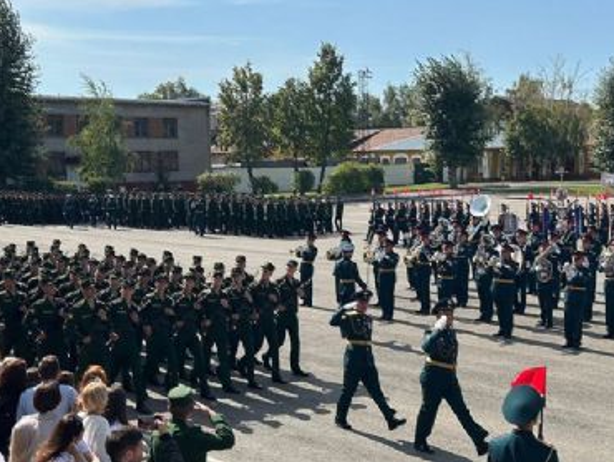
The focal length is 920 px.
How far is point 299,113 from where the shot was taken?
2724 inches

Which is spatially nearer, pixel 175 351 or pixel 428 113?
pixel 175 351

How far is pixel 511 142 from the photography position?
79.1 metres

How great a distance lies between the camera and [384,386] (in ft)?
43.9

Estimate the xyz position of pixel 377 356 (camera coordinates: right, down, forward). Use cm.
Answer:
(119, 213, 1559)

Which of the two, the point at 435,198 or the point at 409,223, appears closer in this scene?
the point at 409,223

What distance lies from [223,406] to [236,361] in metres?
2.15

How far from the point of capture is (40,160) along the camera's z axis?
57.3m

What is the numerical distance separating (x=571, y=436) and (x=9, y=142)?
49.9 meters

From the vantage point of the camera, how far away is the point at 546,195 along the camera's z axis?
5874cm

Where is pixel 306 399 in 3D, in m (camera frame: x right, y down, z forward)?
(-0.01, 2.33, 12.68)

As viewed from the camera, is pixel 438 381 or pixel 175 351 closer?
pixel 438 381

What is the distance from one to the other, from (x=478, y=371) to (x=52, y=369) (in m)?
8.32

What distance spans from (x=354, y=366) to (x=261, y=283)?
3.28 m

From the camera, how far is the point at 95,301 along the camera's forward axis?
12018mm

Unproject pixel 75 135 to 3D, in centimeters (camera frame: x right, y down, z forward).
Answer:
(-1688, -694, 6667)

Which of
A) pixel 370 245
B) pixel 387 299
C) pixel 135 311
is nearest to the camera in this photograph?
pixel 135 311

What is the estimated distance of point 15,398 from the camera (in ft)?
26.0

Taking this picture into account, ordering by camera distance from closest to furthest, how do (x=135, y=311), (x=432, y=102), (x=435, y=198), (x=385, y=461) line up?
(x=385, y=461), (x=135, y=311), (x=435, y=198), (x=432, y=102)

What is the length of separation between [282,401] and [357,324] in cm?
218

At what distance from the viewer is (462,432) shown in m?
11.0

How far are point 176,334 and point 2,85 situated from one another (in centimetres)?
4752

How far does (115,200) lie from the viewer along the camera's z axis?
42137 millimetres
